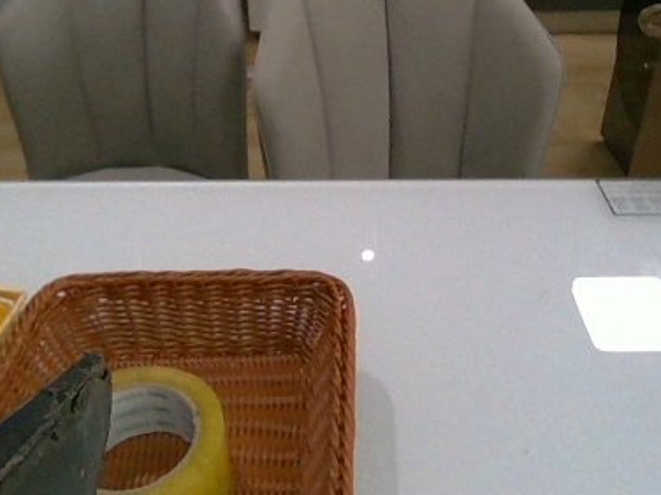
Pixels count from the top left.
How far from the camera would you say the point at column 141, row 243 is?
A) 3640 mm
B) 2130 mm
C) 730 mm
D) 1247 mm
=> C) 730 mm
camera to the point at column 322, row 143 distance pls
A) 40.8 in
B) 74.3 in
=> A) 40.8 in
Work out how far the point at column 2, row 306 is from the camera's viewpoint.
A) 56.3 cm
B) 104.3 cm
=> A) 56.3 cm
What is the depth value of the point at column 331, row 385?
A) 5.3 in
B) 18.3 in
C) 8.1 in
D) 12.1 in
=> B) 18.3 in
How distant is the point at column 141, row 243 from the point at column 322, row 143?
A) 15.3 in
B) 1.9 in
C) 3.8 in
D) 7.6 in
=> A) 15.3 in
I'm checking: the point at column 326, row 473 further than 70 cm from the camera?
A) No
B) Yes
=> A) No
